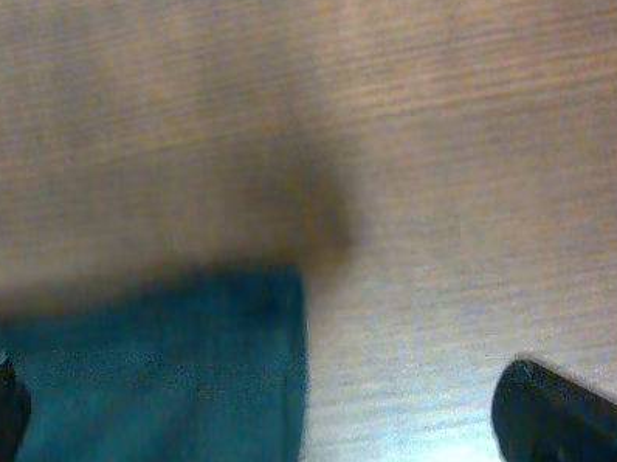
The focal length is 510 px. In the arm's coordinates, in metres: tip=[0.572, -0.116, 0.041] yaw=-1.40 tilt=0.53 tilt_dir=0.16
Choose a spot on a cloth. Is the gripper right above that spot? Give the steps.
Cloth: at (163, 377)
Where the gripper would land: (256, 388)
Gap right in the image: about -0.026 m
Gap up in the image: about 0.002 m
Image right, in the arm's axes = (cos(yaw), sin(yaw)) = (cos(-1.40), sin(-1.40)) = (0.170, -0.985)
Image up, in the arm's axes = (-sin(yaw), cos(yaw)) = (0.985, 0.170)
Move = gap right * image right + gap up * image up = -0.026 * (0.170, -0.985) + 0.002 * (0.985, 0.170) = (-0.002, 0.026) m
Goal = tip + move = (0.572, -0.116) + (-0.002, 0.026) = (0.570, -0.090) m
Length of the move = sqrt((-0.002)^2 + 0.026^2) = 0.026 m
Lined up (within 0.02 m)? 0.026 >= 0.02, so no
